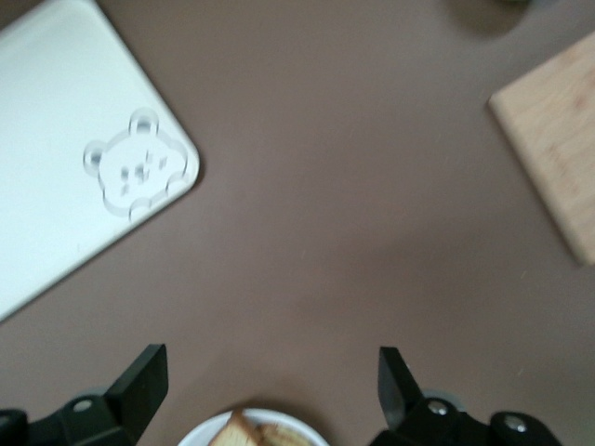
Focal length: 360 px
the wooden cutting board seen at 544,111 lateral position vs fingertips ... Right by 30.6cm.
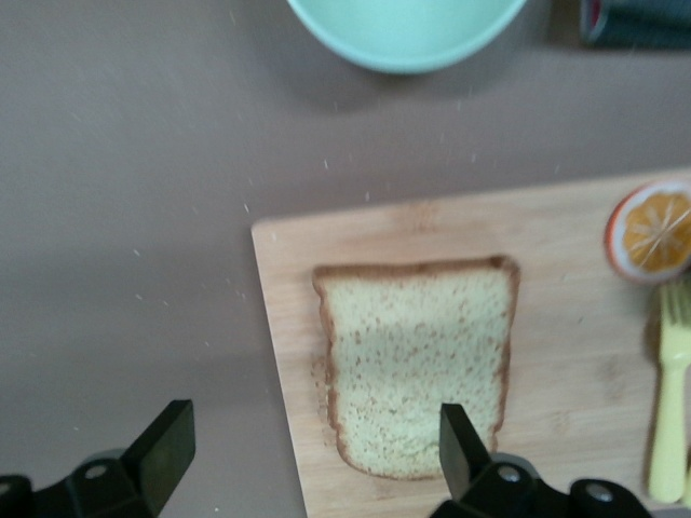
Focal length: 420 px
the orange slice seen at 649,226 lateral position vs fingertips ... Right by 18.4cm.
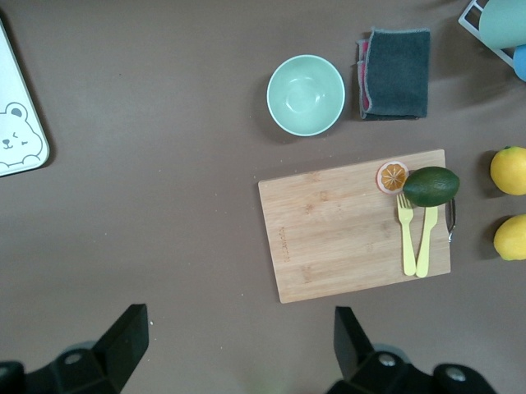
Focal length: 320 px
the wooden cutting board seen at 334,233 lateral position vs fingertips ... Right by 14.1cm.
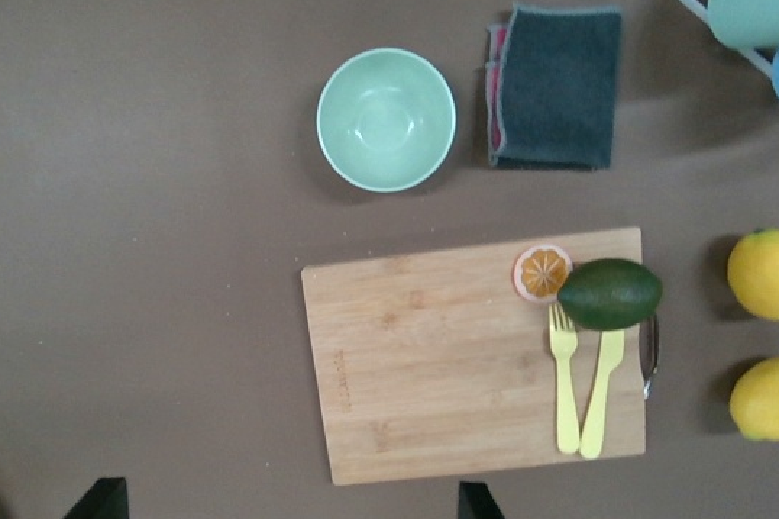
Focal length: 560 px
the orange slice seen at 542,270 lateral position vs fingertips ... Right by 21.3cm.
